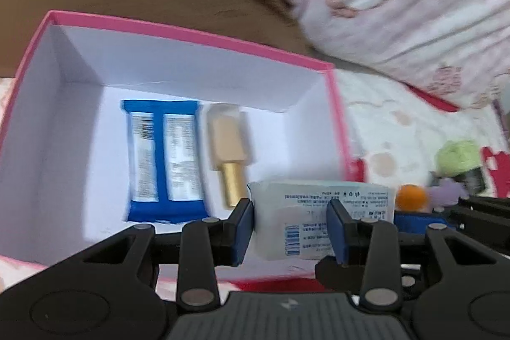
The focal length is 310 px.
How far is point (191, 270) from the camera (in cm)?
7.0
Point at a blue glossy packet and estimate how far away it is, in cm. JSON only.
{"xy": [165, 164], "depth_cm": 27.9}
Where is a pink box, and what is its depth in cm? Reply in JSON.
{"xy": [184, 36], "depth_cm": 25.4}
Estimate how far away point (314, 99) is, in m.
0.332
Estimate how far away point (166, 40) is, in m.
0.254
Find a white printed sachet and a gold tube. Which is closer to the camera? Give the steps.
White printed sachet: pixel (309, 219), depth ≈ 14.8 cm
Gold tube: pixel (228, 156), depth ≈ 30.1 cm
Compare the depths: 14.8 < 30.1
Closer to the camera: white printed sachet
